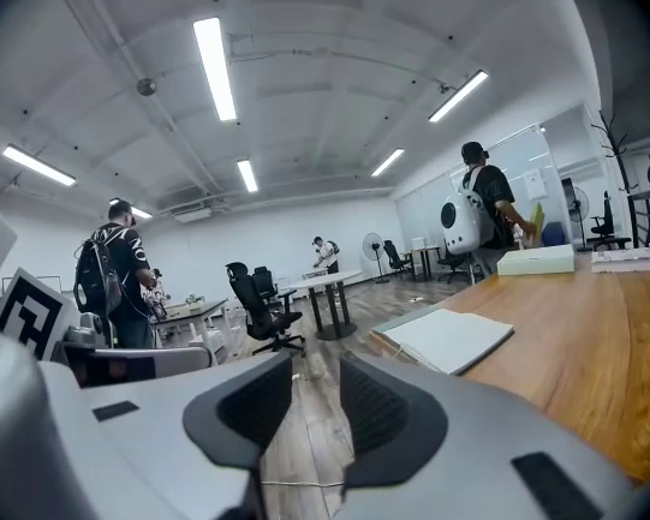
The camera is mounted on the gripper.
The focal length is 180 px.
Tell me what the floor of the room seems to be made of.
It seems to be made of wood or wood-look planks.
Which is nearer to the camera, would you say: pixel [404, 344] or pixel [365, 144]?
pixel [404, 344]
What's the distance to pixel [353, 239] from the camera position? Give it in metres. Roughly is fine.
approx. 5.3 m
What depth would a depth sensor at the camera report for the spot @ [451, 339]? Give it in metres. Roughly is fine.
approx. 0.3 m
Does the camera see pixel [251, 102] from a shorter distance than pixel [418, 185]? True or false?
true
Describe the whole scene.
This is a bright, white-walled room with long ceiling lights, where three people are standing at different spots. There are tables, black office chairs and standing fans around the room. The grey and black jaws of a gripper fill the foreground, next to a wooden table with an open book on it.
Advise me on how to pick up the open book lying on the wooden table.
Close it gently first, then grip it firmly by the spine so the pages don't bend or flap.
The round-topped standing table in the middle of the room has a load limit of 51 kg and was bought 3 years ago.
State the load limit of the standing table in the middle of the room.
Its load limit is 51 kg.
